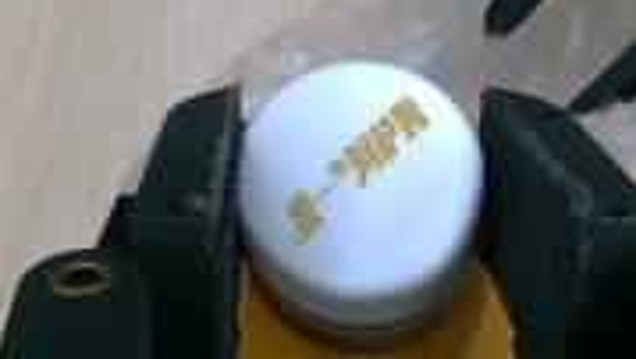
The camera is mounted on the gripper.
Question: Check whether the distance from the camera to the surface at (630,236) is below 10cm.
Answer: Yes

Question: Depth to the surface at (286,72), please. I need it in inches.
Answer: About 13.7in

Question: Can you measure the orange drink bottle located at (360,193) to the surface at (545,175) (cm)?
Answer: About 2.1cm

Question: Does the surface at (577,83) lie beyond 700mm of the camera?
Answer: No

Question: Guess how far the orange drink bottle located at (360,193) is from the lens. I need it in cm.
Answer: About 9.3cm

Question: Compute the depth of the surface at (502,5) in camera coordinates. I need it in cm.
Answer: About 32.2cm

